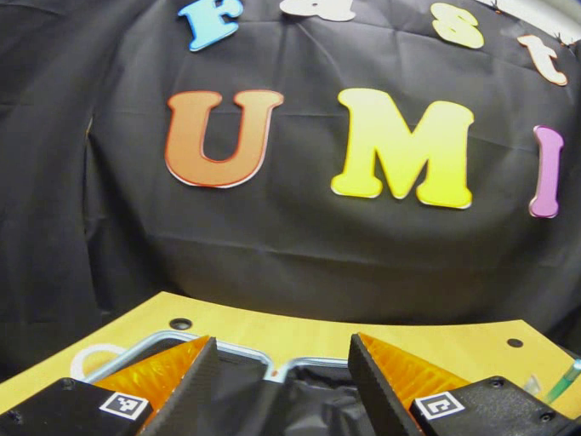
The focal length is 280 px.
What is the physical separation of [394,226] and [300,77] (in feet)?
1.452

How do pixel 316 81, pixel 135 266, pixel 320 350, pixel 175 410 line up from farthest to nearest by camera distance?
1. pixel 135 266
2. pixel 316 81
3. pixel 320 350
4. pixel 175 410

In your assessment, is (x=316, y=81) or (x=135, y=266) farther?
(x=135, y=266)

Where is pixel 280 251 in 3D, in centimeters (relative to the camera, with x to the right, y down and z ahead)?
(-2.3, 8.6, 60.5)

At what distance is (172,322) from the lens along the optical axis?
0.509 m

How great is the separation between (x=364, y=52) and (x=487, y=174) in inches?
17.55

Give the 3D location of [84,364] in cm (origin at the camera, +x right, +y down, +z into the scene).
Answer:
(-34.8, 27.7, 29.2)

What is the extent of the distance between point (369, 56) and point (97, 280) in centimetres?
100.6

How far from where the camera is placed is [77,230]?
1.934 ft

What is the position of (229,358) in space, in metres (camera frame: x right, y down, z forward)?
(-0.093, 0.241, 0.354)

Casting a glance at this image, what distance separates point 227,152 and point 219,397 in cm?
54.3

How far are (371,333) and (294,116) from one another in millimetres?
581

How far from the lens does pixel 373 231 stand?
0.573 metres

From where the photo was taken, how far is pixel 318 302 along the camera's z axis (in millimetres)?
610

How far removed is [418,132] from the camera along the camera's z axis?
0.538 meters

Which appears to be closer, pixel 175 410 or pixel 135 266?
pixel 175 410

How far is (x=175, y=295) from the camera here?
0.638 metres

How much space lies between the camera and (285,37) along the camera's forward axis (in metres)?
0.550

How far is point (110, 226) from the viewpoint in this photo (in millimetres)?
632

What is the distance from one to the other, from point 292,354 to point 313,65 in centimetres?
71.4

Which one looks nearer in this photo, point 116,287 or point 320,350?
point 320,350

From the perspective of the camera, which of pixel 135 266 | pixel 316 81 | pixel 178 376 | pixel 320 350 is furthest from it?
pixel 135 266

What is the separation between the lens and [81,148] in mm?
578
